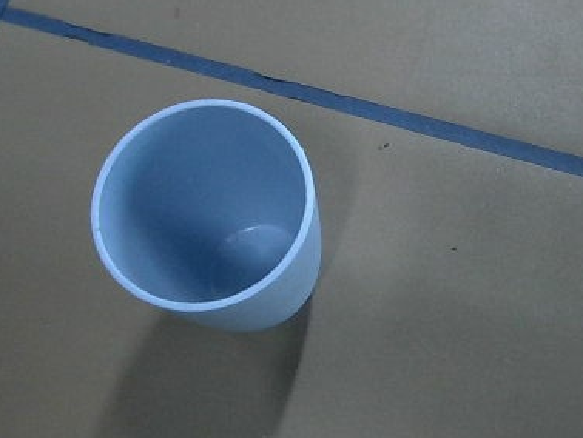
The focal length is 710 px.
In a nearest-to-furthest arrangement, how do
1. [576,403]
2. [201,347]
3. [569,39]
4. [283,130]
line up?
[283,130]
[576,403]
[201,347]
[569,39]

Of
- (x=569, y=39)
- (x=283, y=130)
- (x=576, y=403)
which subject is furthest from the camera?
(x=569, y=39)

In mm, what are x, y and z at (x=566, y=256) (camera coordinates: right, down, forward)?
(131, 18, 330)

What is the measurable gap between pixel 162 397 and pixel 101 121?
0.15 metres

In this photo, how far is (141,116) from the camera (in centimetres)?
38.9

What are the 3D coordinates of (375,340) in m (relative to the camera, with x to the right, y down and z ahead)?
(0.039, 0.056, 0.332)

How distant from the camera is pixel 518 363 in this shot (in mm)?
318

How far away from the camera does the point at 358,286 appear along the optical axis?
0.34 metres

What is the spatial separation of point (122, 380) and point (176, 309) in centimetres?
11.7

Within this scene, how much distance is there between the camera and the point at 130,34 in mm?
408

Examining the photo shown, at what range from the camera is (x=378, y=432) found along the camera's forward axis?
31.8 centimetres

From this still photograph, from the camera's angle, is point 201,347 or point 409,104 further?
point 409,104

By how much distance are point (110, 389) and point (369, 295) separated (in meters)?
0.13

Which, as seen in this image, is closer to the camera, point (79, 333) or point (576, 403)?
point (576, 403)

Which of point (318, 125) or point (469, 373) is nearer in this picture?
point (469, 373)

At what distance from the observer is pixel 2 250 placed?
374mm

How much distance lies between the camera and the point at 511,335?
32.3 cm

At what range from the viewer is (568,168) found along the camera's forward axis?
344 mm

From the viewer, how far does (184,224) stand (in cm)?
32.7

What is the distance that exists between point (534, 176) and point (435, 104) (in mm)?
64

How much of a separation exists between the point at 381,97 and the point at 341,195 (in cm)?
5.8

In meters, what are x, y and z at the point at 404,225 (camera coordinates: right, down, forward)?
(0.056, 0.003, 0.347)

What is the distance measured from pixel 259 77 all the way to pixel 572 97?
166 mm
